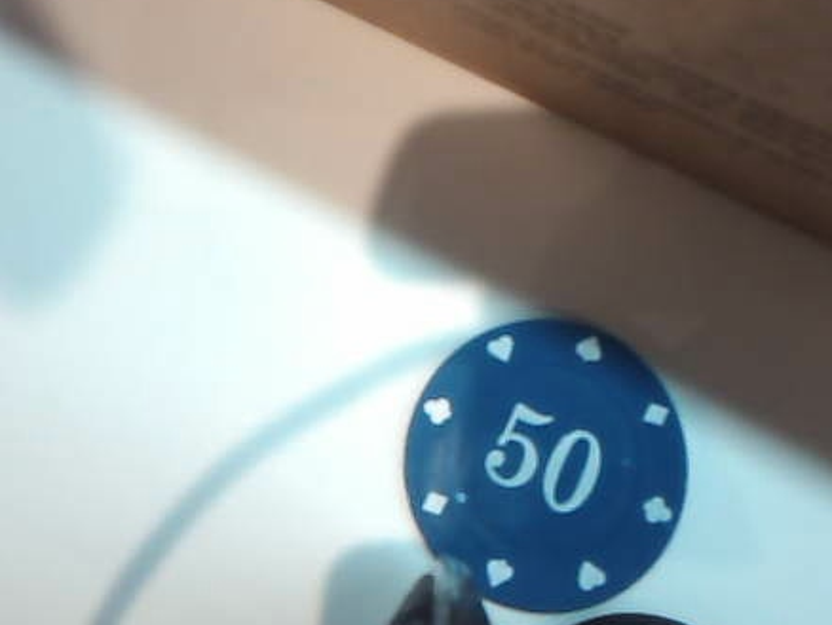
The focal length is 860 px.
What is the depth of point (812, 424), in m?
0.117
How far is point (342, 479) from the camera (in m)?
0.125
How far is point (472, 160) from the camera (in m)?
0.128
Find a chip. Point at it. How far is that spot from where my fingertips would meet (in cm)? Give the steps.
Where the fingertips would meet: pixel (445, 578), depth ≈ 9.6 cm
Chip: pixel (546, 458), depth ≈ 11.9 cm
Ahead = object depth - fingertip depth = 11.9 - 9.6 = 2.3 cm
Right of the fingertips ≈ 1.2 cm
Down from the fingertips ≈ -0.7 cm
Total distance = sqrt(ahead^2 + right^2 + down^2) = sqrt(2.3^2 + 1.2^2 + (-0.7)^2) = 2.7 cm
